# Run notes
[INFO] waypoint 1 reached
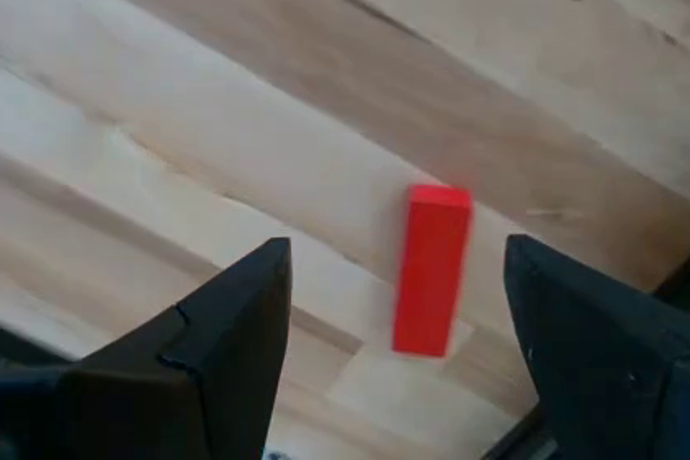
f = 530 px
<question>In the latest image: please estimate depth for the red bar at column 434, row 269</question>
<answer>21.6 cm or so.</answer>
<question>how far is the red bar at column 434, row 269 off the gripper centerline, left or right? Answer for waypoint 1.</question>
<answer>Roughly 2.2 cm to the right.</answer>
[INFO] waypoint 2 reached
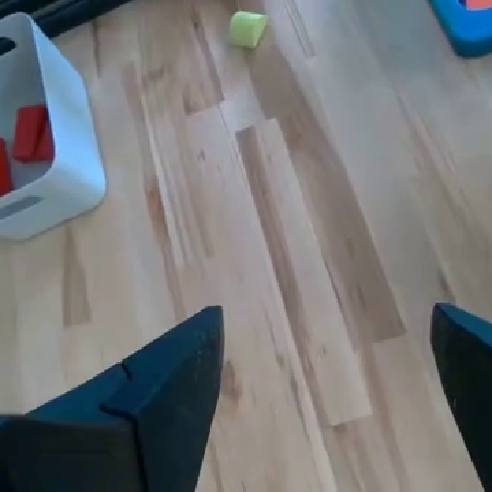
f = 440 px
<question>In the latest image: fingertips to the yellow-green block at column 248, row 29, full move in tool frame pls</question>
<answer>Approximately 5.4 cm to the left, 10.4 cm up and 39.9 cm forward.</answer>
